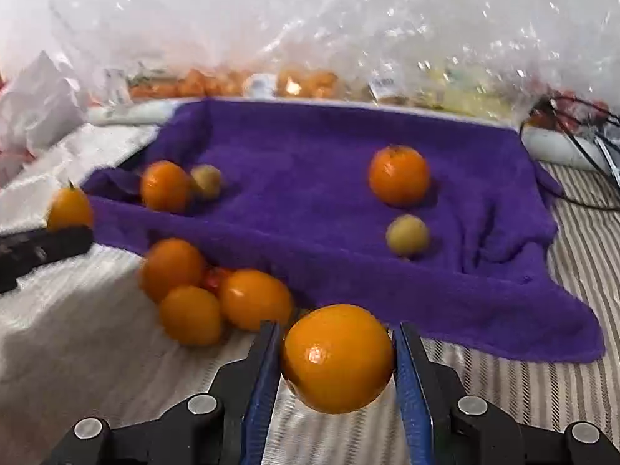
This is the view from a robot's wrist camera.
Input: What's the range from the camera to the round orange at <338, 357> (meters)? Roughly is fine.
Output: 0.10 meters
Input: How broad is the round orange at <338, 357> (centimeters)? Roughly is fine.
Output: 3 centimeters
